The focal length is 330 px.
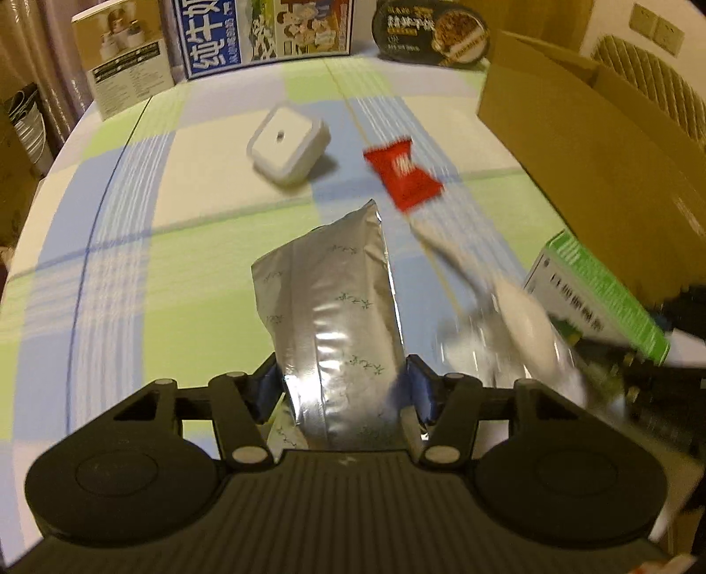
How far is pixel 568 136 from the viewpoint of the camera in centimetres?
23.5

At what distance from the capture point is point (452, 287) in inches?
8.97

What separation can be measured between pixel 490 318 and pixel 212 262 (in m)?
0.19

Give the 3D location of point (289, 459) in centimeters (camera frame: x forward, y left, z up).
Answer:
(5.9, 1.2, -3.6)

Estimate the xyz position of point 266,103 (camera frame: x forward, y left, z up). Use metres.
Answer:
(0.367, 0.102, 0.225)

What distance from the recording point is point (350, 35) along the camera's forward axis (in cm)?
43.7

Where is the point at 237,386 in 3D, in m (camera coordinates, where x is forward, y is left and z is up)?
(0.094, 0.034, -0.033)

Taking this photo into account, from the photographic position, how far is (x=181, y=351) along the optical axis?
19.1 centimetres

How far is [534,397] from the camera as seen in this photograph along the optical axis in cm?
7.9

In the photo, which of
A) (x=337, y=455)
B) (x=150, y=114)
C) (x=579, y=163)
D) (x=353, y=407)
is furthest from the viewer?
(x=150, y=114)

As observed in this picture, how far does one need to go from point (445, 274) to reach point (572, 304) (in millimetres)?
96

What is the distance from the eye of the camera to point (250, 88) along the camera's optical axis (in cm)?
39.2

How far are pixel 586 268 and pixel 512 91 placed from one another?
237 millimetres

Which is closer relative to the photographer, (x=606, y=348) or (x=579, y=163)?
(x=606, y=348)

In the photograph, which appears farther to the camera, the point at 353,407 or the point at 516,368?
the point at 516,368

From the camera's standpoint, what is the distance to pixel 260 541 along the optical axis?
38 millimetres

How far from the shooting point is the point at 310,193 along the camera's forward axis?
0.28 metres

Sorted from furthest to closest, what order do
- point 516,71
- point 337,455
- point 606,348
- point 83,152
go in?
point 83,152, point 516,71, point 606,348, point 337,455

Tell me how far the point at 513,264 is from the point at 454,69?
43.0 cm

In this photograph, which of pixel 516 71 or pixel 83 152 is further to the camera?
pixel 83 152

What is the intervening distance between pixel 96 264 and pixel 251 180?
0.529 feet

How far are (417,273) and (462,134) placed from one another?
0.22 meters

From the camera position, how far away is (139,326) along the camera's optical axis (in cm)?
19.8
